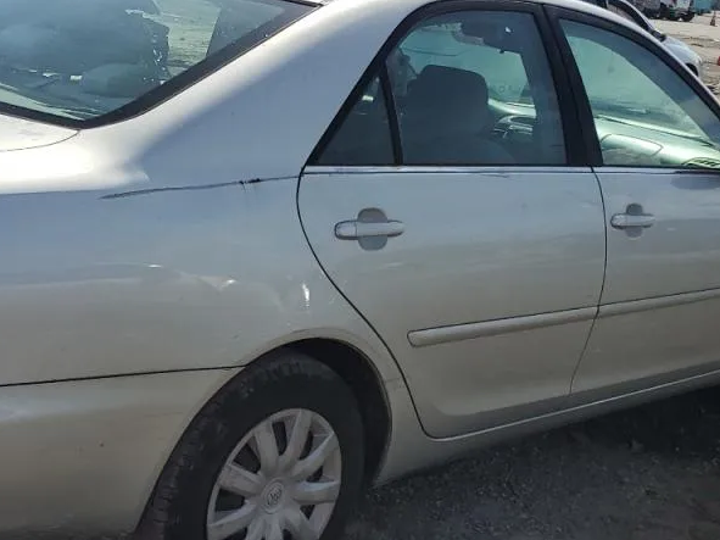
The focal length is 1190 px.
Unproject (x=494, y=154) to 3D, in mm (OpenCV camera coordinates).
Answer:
(390, -341, 3563)

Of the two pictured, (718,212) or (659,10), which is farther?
(659,10)

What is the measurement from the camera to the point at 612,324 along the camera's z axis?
3.94m

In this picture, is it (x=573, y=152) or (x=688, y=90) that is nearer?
(x=573, y=152)

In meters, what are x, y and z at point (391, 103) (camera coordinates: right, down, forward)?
(0.08, -0.45, 3.26)

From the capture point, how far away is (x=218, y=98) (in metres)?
2.85

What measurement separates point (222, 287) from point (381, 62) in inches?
34.8

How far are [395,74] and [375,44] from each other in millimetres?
106

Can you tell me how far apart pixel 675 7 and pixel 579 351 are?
5393cm

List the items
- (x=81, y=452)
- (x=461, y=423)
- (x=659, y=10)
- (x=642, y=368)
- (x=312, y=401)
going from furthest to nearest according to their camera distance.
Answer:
(x=659, y=10), (x=642, y=368), (x=461, y=423), (x=312, y=401), (x=81, y=452)

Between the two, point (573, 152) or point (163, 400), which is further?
point (573, 152)

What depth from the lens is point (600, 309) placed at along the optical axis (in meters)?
3.85

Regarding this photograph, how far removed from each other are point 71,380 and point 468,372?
135 centimetres

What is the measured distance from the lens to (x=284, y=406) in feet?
9.63

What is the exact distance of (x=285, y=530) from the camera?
3122mm

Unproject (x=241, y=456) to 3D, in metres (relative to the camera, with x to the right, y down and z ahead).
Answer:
(-0.29, 0.46, 2.95)

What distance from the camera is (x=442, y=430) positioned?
3.51 metres

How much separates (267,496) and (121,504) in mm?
460

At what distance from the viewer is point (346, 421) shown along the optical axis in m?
3.14

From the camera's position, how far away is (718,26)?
55235 millimetres

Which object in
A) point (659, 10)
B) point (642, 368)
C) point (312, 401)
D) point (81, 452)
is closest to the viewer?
point (81, 452)

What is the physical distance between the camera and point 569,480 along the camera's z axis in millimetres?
4360

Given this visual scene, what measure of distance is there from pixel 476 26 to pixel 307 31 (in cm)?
75
